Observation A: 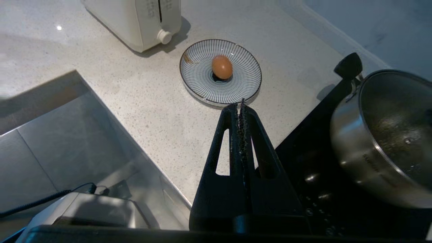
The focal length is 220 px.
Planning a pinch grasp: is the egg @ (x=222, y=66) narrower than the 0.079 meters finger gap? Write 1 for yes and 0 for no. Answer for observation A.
1
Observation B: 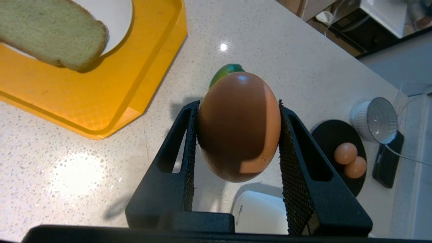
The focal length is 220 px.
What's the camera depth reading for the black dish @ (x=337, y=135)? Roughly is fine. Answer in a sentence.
That's 0.52 meters.
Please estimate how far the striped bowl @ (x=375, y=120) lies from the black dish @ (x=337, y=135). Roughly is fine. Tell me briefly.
Approximately 0.12 meters.
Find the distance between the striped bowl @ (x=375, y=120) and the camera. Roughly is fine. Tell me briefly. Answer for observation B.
About 0.55 meters from the camera.
